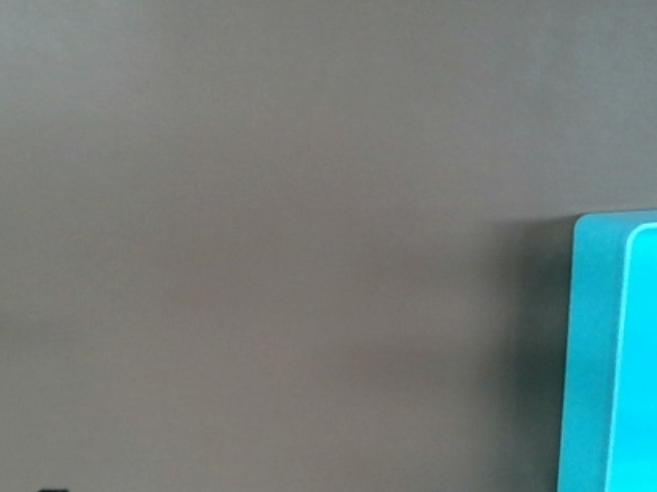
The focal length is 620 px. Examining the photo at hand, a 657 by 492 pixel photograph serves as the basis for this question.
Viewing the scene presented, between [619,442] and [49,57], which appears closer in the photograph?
[49,57]

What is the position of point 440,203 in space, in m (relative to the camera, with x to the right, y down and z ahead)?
(0.093, -0.035, 0.524)

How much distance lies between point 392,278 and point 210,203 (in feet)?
0.551

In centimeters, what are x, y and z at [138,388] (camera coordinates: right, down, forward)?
(-17.1, 12.8, 53.8)

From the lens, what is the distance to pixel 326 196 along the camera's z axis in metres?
0.516

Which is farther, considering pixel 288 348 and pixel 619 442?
pixel 619 442

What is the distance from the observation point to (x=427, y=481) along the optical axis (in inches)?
22.82

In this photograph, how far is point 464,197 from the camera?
525 mm

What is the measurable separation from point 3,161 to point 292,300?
0.865 feet

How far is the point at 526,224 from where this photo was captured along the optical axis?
0.534 metres

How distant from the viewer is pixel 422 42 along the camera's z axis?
49.7 centimetres

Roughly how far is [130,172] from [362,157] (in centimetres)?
19.0

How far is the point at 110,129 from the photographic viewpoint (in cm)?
49.1

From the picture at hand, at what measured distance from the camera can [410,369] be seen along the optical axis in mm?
554

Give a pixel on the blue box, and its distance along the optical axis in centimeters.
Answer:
(591, 376), 50.6 centimeters

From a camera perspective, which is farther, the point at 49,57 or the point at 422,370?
the point at 422,370

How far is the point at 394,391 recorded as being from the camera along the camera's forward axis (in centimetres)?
55.7

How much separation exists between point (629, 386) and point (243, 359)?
356 mm
